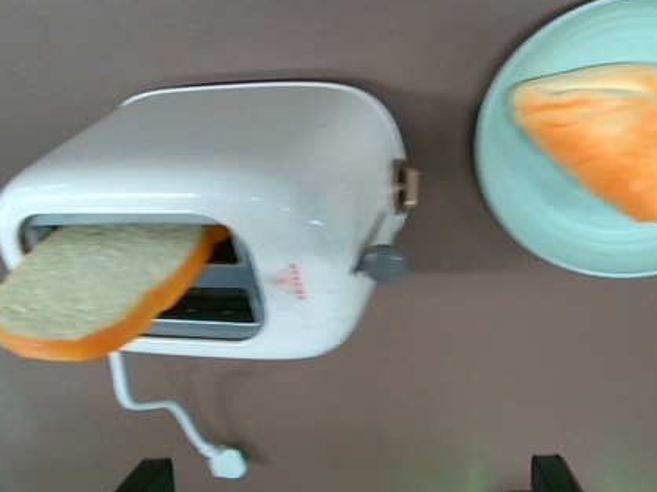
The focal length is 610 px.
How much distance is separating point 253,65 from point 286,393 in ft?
1.11

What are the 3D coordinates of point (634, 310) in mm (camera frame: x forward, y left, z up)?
(462, -245, -52)

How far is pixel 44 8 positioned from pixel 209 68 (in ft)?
0.44

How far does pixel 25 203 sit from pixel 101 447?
515 mm

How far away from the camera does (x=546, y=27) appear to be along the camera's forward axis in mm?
354

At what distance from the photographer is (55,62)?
50.0 centimetres

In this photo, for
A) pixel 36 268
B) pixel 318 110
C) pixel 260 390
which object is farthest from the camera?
pixel 260 390

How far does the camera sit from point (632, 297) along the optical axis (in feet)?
1.50

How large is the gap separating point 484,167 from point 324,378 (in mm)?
289

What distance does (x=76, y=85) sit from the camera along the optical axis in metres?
0.51

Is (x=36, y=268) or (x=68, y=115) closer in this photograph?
(x=36, y=268)

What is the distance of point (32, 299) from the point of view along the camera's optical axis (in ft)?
1.09

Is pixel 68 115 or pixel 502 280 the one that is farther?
pixel 68 115

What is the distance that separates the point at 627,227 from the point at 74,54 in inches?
17.30

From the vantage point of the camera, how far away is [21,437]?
82.2 cm

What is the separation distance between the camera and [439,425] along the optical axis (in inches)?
23.39

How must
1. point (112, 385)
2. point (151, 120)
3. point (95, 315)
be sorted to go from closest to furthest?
point (95, 315) → point (151, 120) → point (112, 385)

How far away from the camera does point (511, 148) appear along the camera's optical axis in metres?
0.41

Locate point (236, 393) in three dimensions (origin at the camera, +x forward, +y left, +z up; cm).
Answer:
(65.5, 9.5, -15.6)

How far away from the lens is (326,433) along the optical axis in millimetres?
648

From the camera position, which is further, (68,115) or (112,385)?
(112,385)

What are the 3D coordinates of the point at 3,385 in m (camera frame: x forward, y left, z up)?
(0.767, 0.385, -0.168)

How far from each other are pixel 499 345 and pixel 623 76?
25.5 cm
